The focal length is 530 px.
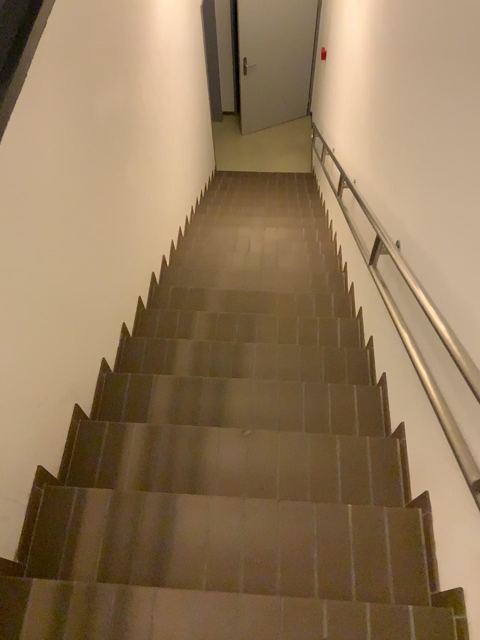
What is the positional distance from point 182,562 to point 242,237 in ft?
9.69

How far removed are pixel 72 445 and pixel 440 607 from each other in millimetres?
1249

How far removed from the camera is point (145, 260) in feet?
9.98

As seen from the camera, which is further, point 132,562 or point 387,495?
point 387,495

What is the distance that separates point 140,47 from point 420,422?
2293 millimetres

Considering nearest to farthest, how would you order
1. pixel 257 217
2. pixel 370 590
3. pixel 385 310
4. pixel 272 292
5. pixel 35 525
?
pixel 370 590
pixel 35 525
pixel 385 310
pixel 272 292
pixel 257 217

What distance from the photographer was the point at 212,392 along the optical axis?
87.4 inches

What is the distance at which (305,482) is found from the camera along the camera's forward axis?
5.97 ft

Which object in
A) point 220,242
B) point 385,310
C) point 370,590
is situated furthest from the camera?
point 220,242

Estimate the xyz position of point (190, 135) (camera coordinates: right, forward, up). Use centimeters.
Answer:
(-42, 450, 152)

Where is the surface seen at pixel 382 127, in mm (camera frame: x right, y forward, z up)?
(630, 2322, 816)

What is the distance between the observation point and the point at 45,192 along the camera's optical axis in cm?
162

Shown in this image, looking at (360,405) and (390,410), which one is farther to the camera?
(360,405)

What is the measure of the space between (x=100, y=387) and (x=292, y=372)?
846 mm

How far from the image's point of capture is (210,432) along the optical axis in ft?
6.30

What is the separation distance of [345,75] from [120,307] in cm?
231

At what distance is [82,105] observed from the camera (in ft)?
6.33

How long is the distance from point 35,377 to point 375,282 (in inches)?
57.0

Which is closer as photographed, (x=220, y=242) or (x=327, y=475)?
(x=327, y=475)

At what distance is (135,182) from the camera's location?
2.73 metres

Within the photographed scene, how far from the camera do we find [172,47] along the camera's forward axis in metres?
3.59

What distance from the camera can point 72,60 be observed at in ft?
5.97

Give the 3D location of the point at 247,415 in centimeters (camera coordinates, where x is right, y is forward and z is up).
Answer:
(3, 213, -41)
